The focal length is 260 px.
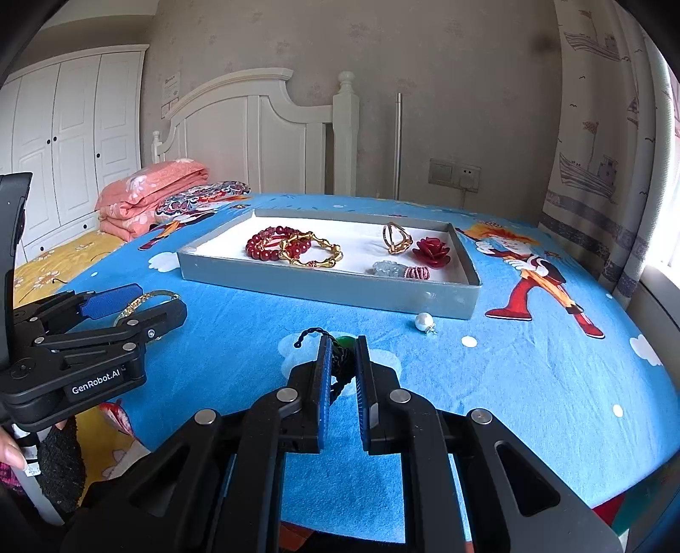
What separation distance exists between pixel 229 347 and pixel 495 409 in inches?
7.08

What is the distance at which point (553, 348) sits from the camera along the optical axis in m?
0.159

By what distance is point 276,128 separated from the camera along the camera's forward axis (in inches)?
36.03

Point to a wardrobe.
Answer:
[63,141]

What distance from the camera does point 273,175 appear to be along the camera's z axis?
1020 mm

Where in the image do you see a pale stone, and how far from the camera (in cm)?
(389, 269), 24.7 cm

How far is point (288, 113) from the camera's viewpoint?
0.863 m

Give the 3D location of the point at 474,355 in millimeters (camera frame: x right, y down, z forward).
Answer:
(93, 52, 163)

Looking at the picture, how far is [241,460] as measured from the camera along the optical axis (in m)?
0.046

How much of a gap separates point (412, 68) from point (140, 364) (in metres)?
1.000

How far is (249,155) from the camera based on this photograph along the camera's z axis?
1.027 m

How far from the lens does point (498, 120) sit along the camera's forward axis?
2.003 feet

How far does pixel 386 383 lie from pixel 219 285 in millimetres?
213

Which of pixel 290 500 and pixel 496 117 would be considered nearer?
pixel 290 500

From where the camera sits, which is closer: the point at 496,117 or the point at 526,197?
the point at 496,117

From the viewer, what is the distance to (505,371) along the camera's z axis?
0.484ft

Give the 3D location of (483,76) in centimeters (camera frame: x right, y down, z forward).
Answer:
(45.7, -66.2, 56.0)

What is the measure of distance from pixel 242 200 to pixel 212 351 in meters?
0.471

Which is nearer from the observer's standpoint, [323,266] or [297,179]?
[323,266]
